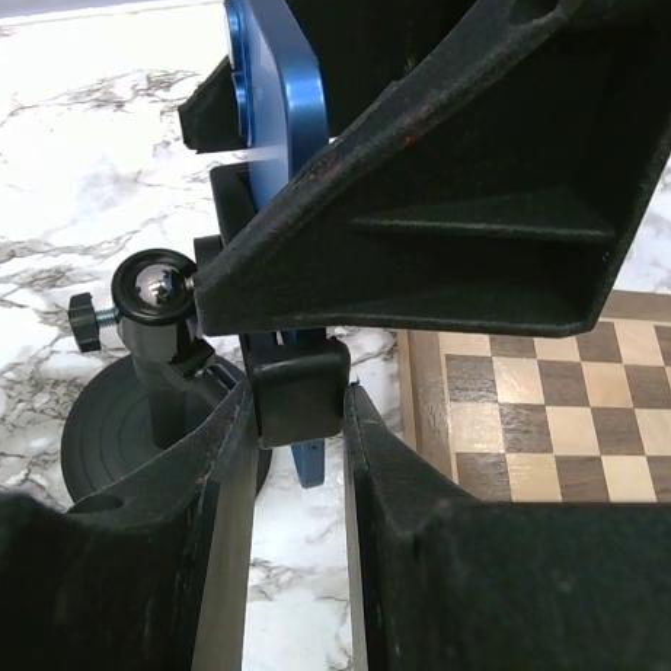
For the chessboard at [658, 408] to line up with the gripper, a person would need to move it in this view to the left.
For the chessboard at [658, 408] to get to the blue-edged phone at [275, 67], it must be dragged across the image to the left.
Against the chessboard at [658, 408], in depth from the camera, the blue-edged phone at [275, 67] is closer.
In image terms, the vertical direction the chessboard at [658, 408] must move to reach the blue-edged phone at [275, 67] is up.
